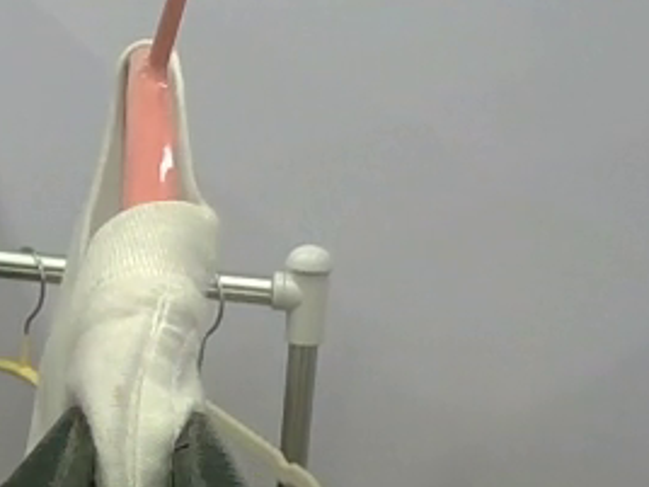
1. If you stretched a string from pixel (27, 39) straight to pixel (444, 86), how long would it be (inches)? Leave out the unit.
16.5
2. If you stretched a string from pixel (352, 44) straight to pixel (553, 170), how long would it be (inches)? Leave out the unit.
7.5
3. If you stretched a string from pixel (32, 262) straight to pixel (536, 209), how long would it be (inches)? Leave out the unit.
14.9
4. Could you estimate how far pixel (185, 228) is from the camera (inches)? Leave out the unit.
6.2
